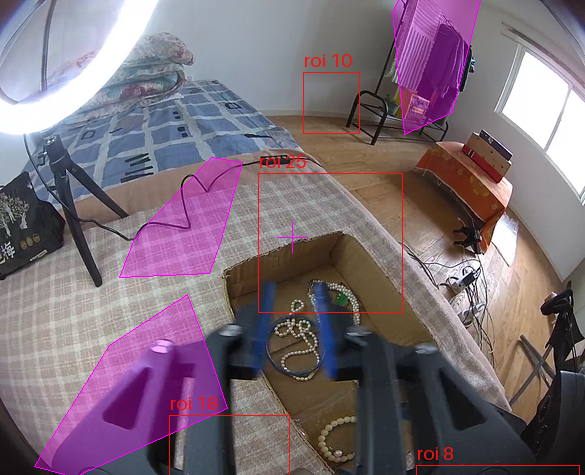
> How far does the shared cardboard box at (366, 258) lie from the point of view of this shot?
27.0 centimetres
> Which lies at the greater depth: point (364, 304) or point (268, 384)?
point (364, 304)
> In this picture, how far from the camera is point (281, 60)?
126.8 centimetres
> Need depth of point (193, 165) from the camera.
42.3 centimetres
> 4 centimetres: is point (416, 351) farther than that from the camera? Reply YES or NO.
YES
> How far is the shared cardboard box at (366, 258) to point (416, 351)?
21.0 centimetres
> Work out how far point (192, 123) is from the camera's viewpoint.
61.0 centimetres
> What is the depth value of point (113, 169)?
40.0 centimetres
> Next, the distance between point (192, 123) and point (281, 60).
111.3 centimetres
